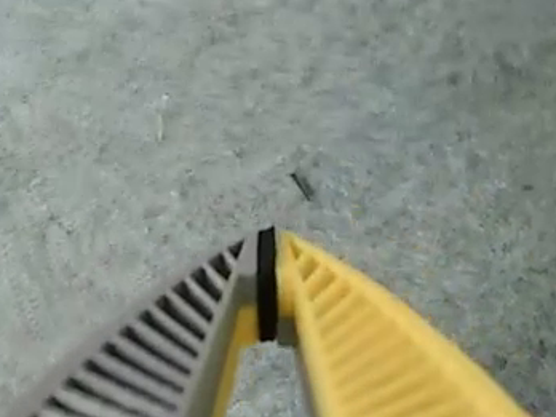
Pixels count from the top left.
Please report the distance between the lens and the spot at pixel [350, 56]. Answer in cm.
28.6 centimeters or so.
The spot at pixel [107, 413] closer than the spot at pixel [147, 162]? Return a boolean.
True
How far from the camera would you say the spot at pixel [21, 258] is in cm?
Roughly 31.0 centimeters from the viewpoint.
Under 40 centimeters from the camera, the spot at pixel [114, 117]? Return a boolean.
True
What is the depth value of the spot at pixel [194, 48] in cm?
Around 30.2 centimeters.
The spot at pixel [24, 37] is how far from the camera in cm?
About 32.2 centimeters.
Based on this photo, what's the distance between the spot at pixel [114, 117] and the spot at pixel [350, 56] in cm?
roughly 10.3 centimeters
How far off is the spot at pixel [194, 48] from the spot at pixel [107, 413] in cm?
Roughly 23.2 centimeters in a straight line.
